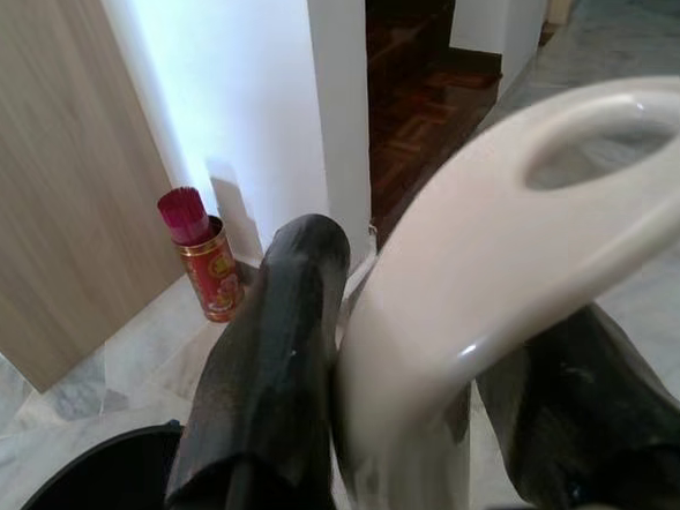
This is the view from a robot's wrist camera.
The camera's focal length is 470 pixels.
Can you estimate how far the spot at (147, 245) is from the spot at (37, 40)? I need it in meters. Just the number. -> 0.455
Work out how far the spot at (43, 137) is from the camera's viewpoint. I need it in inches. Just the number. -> 32.5
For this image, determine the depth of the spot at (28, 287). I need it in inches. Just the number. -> 34.5
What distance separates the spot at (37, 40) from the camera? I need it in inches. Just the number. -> 30.6
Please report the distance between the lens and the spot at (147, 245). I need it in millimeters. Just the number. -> 1077
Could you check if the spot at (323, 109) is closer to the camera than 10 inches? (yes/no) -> no
